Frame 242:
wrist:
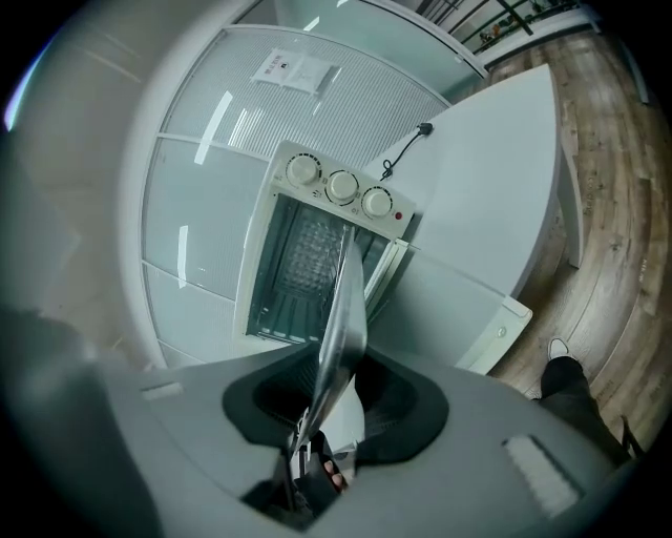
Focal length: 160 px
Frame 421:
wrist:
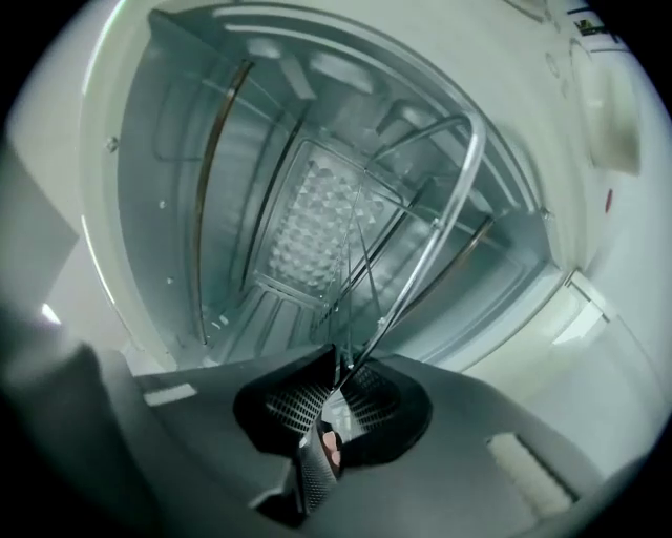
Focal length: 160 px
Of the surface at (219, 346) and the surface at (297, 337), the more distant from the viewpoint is the surface at (297, 337).
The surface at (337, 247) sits 299mm from the camera.
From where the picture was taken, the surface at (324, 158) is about 220mm away.
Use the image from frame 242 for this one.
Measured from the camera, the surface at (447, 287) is 174mm away.
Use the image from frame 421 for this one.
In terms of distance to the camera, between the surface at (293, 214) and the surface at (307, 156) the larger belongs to the surface at (293, 214).
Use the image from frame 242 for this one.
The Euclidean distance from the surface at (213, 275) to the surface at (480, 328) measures 1423mm.
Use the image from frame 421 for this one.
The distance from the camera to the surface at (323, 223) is 275mm.
